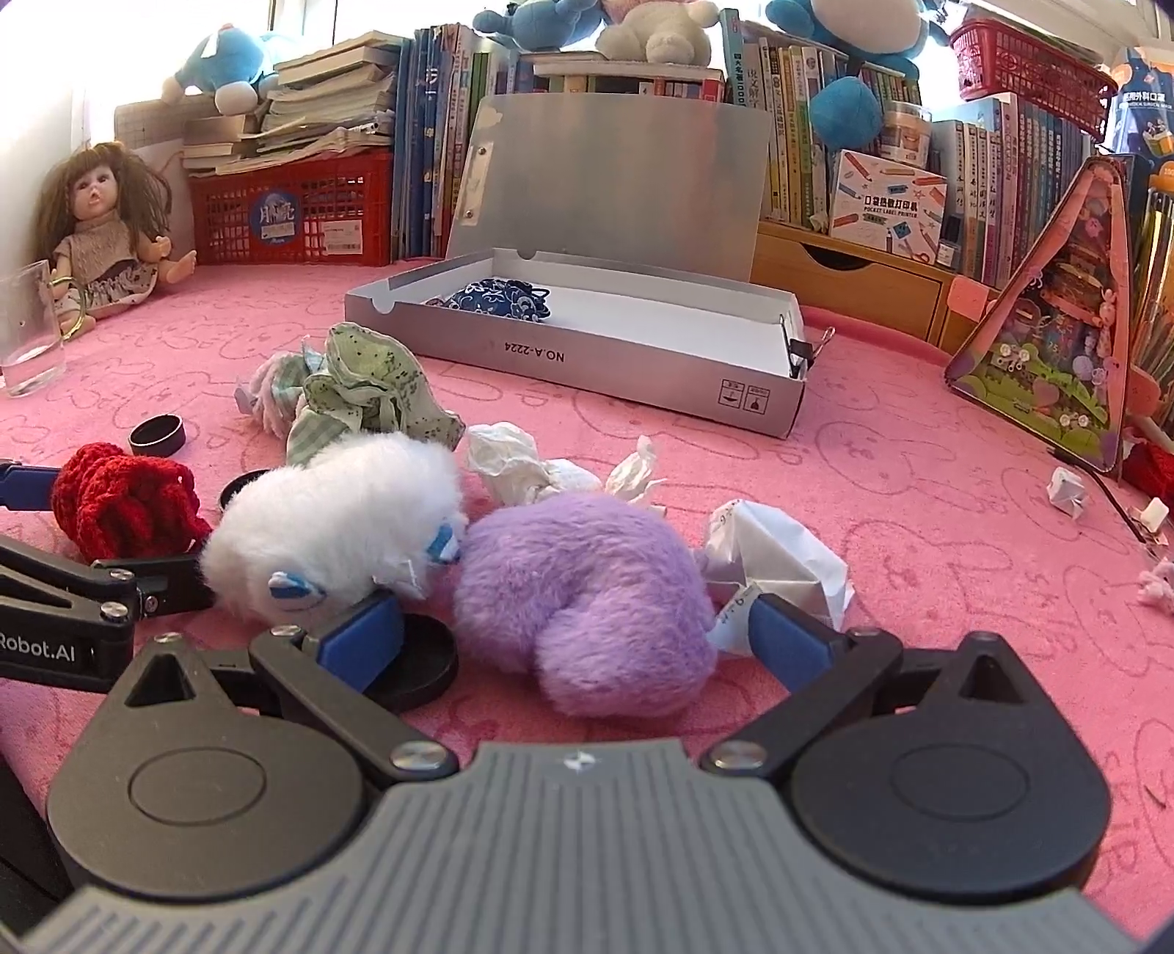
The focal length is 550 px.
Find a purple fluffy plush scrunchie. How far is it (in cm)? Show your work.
Pixel: (588, 588)
Opposite edges: (453, 605), (712, 605)
Span in the image = 712 − 453 = 259 px
Physical span ≈ 6.9 cm
Distance from the camera = focal length × physical span / span in the image = 550 × 6.9 / 259 = 14.7 cm
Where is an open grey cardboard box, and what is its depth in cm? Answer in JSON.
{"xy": [610, 346], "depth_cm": 29.2}
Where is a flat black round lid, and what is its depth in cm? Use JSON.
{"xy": [419, 665], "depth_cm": 13.9}
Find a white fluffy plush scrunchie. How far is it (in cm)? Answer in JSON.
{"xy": [345, 525], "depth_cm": 13.5}
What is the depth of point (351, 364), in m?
0.184
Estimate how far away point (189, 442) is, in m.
0.234
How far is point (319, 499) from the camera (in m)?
0.141
